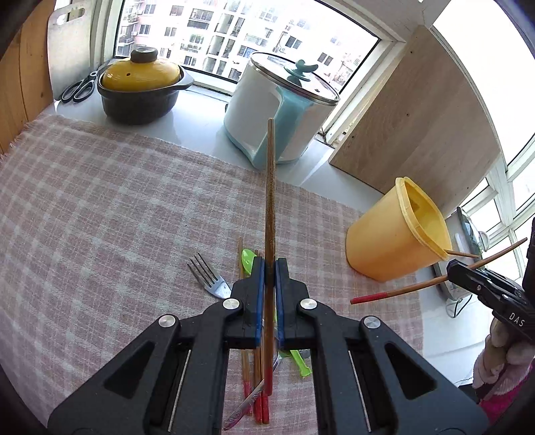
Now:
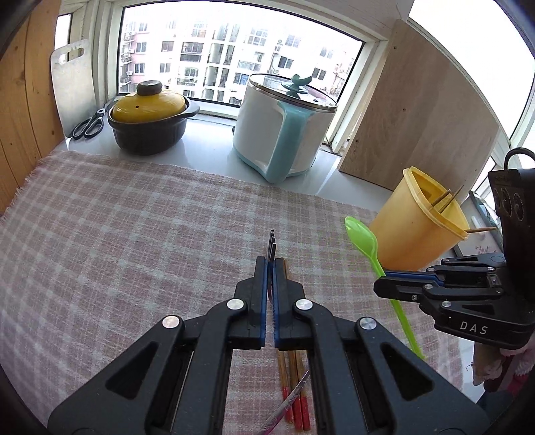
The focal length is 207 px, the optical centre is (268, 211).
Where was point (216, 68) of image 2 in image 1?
[222, 38]
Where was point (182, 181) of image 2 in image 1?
[165, 157]
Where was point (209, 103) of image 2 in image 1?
[206, 75]
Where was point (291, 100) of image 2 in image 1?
[292, 87]
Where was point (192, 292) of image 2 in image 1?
[163, 278]
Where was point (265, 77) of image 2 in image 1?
[268, 57]
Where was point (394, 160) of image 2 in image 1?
[387, 162]
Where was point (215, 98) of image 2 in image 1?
[215, 68]
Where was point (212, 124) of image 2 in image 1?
[206, 97]
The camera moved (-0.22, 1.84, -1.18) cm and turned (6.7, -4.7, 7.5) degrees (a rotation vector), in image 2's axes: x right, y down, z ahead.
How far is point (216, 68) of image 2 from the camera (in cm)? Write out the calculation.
Match in image 1: (222, 38)
Lens distortion: too large to triangulate
Depth ≈ 41.1 cm
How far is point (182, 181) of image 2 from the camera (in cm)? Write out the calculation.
Match in image 1: (165, 157)
Lens distortion: too large to triangulate
Depth ≈ 29.9 cm
